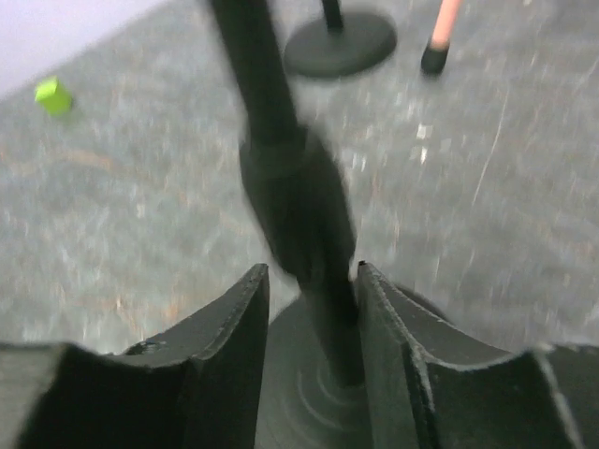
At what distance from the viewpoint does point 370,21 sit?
0.38 metres

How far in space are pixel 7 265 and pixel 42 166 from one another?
120 millimetres

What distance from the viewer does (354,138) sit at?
0.31 metres

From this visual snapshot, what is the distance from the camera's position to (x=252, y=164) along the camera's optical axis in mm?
82

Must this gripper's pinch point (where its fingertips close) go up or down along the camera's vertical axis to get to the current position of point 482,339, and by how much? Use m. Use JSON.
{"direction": "down", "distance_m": 0.040}

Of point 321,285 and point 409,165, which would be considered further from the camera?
point 409,165

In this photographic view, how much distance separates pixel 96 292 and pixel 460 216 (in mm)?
248

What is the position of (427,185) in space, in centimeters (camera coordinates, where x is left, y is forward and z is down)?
(-8.5, 26.5, -2.6)

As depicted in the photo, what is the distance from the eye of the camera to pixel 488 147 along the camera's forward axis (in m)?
0.27

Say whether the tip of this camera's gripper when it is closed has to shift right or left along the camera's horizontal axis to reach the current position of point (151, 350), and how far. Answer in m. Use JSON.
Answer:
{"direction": "left", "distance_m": 0.031}

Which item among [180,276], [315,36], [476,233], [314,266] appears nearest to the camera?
[314,266]

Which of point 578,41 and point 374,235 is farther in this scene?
point 578,41

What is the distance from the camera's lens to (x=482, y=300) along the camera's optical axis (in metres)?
0.21

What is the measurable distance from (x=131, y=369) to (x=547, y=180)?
0.27m

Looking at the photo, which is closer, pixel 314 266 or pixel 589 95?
pixel 314 266

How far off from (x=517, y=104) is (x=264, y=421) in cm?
27.1

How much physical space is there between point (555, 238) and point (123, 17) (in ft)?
2.14

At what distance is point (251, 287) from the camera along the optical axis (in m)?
0.12

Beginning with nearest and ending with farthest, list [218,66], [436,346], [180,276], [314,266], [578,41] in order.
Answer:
[436,346] < [314,266] < [180,276] < [578,41] < [218,66]

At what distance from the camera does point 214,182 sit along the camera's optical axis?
0.32m

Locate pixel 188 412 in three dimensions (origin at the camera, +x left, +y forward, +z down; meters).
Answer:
(0.015, 0.056, 0.026)

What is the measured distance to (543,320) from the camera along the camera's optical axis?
19.4 cm

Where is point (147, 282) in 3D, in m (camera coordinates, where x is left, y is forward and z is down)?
(0.103, 0.278, 0.039)

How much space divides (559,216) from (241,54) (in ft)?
0.74

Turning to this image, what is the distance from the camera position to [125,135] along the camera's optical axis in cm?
40.2

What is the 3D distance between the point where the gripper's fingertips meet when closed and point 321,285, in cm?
4.0

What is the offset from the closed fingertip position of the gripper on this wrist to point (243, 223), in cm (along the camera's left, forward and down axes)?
(4.4, 13.8, -1.8)
